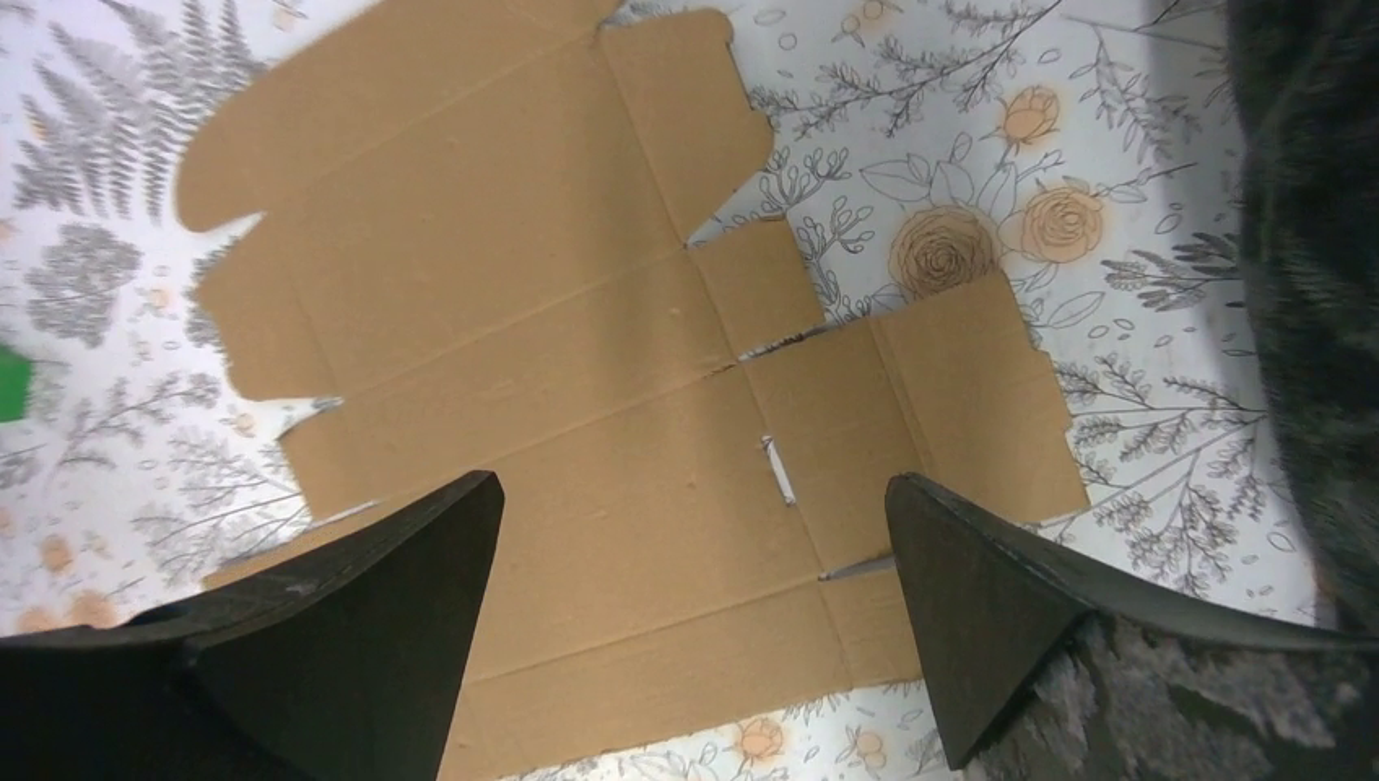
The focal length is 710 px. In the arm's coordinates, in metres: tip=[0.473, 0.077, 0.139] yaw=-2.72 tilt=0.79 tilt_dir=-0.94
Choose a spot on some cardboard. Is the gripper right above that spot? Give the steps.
Cardboard: pixel (535, 324)
Spot straight below the gripper: (767, 408)
Offset right in the image ≈ -0.095 m
Offset up in the image ≈ 0.034 m
Image right, in the arm's axes = (cos(yaw), sin(yaw)) = (cos(-2.72), sin(-2.72)) = (-0.912, -0.409)
Image up, in the arm's axes = (-sin(yaw), cos(yaw)) = (0.409, -0.912)
Move = offset right × image right + offset up × image up = -0.095 × (-0.912, -0.409) + 0.034 × (0.409, -0.912) = (0.101, 0.008) m
Target = tip + move = (0.473, 0.077) + (0.101, 0.008) = (0.574, 0.085) m
Length of the move = √(0.101² + 0.008²) = 0.101 m
Lined up (within 0.02 m)? 0.101 ≥ 0.02, so no
